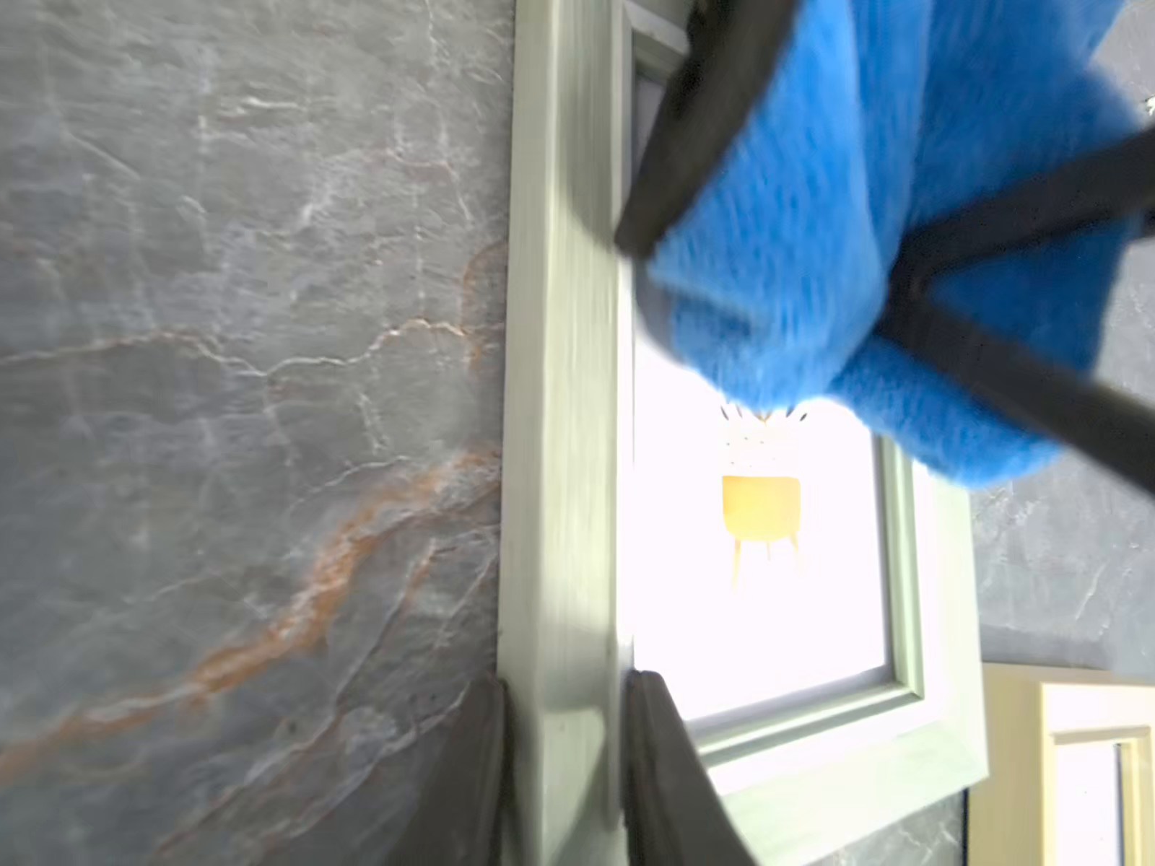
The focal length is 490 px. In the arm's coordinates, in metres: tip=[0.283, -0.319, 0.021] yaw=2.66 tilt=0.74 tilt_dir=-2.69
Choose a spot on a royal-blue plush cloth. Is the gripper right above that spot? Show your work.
Royal-blue plush cloth: pixel (927, 100)
Spot straight below the gripper: (547, 701)
Gap right in the picture ≈ 0.052 m
Gap up in the picture ≈ 0.104 m
Picture right, in the arm's axes = (cos(yaw), sin(yaw)) = (cos(2.66), sin(2.66)) = (-0.886, 0.463)
Picture up, in the arm's axes = (-sin(yaw), cos(yaw)) = (-0.463, -0.886)
Move = gap right · picture right + gap up · picture up = 0.052 · (-0.886, 0.463) + 0.104 · (-0.463, -0.886) = (-0.094, -0.068) m
Goal = tip + move = (0.283, -0.319) + (-0.094, -0.068) = (0.189, -0.387) m
Length of the move = √((-0.094)² + (-0.068)²) = 0.116 m
Lined up (within 0.02 m)? 0.116 ≥ 0.02, so no
